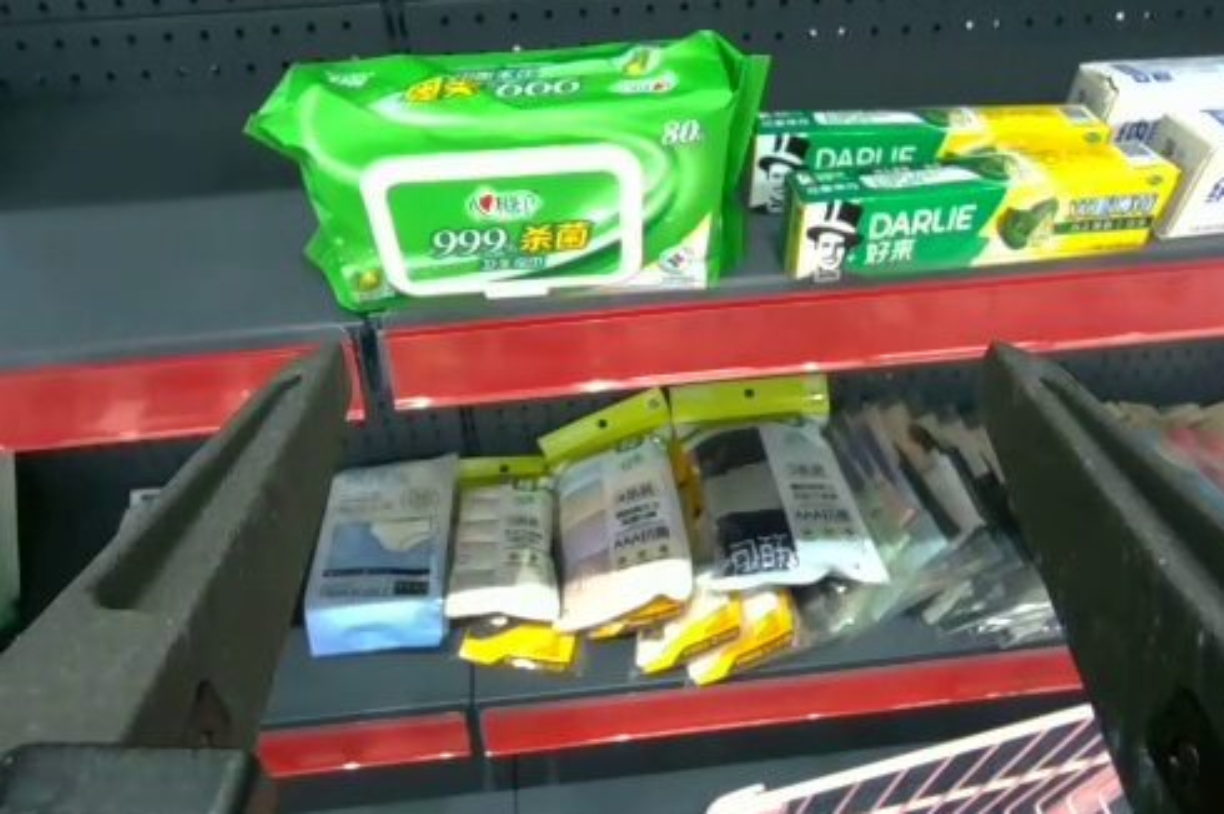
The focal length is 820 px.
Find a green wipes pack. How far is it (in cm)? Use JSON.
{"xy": [518, 173], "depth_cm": 34.9}
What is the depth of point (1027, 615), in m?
0.976
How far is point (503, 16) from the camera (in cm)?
58.7
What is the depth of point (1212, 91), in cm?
46.2
